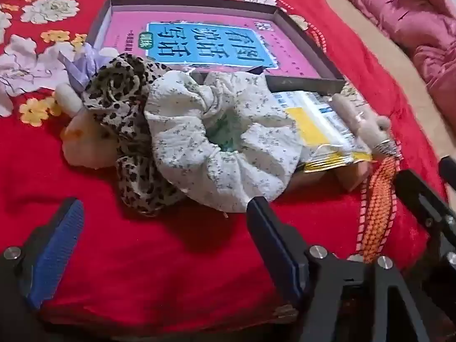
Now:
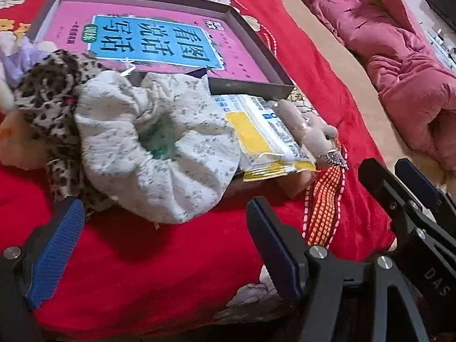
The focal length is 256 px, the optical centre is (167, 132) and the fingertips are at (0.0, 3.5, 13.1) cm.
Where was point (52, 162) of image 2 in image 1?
[122, 159]
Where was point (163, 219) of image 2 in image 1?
[232, 208]
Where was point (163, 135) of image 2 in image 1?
[228, 130]
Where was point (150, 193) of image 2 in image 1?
[220, 183]
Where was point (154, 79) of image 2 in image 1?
[216, 77]
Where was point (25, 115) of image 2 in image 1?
[94, 115]
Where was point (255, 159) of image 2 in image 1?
[315, 150]
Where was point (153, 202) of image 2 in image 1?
[223, 191]
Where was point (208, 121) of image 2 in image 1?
[271, 114]
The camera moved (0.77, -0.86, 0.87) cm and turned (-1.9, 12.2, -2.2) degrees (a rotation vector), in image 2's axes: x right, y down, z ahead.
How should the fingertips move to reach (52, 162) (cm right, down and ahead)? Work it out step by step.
Match in image 1: (122, 159)
Lens distortion: too large to triangulate
Estimated depth ≈ 16.0 cm
Right of the camera ≈ -7.7 cm
Down from the camera ≈ 2.1 cm
Offset = (right, down, depth) − fingertips = (-7.7, 2.1, 16.0) − (0.0, 3.5, 13.1) = (-7.7, -1.4, 2.9) cm
If I closed now, would that point be between the fingertips? no
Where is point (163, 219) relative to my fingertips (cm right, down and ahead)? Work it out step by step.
Match in image 1: (232, 208)
Lens distortion: small
Without the rotation = (232, 208) rotated by (1.9, -12.2, 2.2) degrees = (173, 198)
Shift in y = 198 − 219 = -21 px
Pixels from centre = 198 − 132 = 66 px
Depth = (focal length × move down − pixels from centre × move ahead) ÷ shift = (256 × (-0.86) − 66 × 0.87) ÷ (-21) = (-220.16 − 57.42) ÷ (-21) = -277.58 ÷ (-21) = 13.2 cm
Right of the camera ≈ -0.2 cm
Down from the camera ≈ 4.7 cm
Offset = (right, down, depth) − fingertips = (-0.2, 4.7, 13.2) − (0.0, 3.5, 13.1) = (-0.2, 1.2, 0.1) cm
If I closed now, would that point be between the fingertips? maybe
